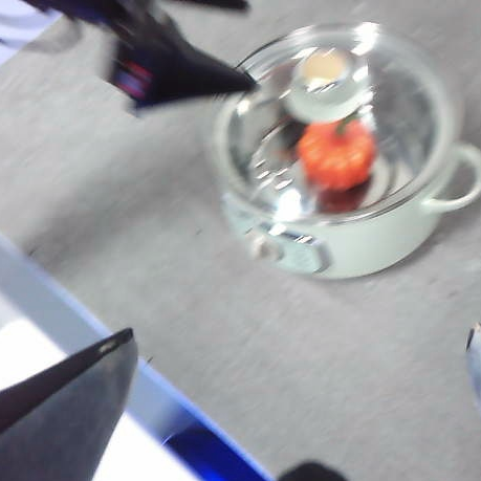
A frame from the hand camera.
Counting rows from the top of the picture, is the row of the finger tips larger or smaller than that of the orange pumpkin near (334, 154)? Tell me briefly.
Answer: The row number is larger for the finger tips.
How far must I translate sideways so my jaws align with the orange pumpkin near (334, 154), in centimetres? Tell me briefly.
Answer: Something like 3.2 cm right.
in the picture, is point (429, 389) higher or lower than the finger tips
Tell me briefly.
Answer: In the picture, point (429, 389) appears lower than the finger tips.
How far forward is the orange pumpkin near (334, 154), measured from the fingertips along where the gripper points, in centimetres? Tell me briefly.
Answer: Still 35.6 cm.
